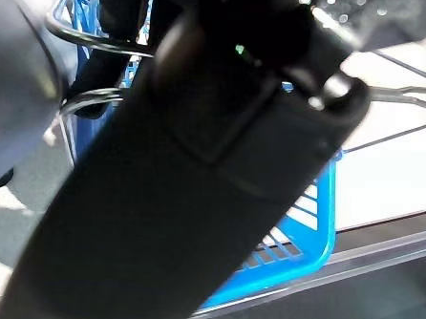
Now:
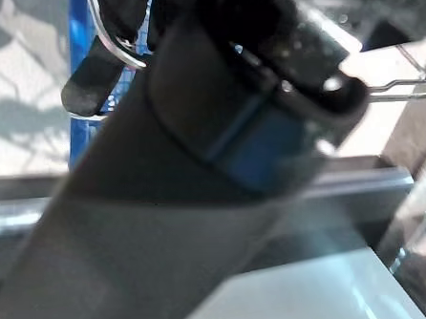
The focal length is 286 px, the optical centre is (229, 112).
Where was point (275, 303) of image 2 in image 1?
out of view
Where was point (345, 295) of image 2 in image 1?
out of view
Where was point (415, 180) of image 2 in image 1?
out of view
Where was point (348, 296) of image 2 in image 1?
out of view
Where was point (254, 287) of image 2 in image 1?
out of view
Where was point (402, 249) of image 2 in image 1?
out of view
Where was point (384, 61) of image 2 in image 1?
[407, 107]
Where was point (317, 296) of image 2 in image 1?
out of view
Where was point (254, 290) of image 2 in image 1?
out of view
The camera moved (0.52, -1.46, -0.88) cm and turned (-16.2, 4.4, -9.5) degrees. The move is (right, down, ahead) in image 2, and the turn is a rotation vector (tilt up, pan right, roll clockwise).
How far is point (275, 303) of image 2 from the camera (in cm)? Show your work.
In image 1: out of view, so can't triangulate
Depth ≈ 70.1 cm
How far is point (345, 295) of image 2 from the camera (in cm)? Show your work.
In image 1: out of view, so can't triangulate
Depth ≈ 75.1 cm
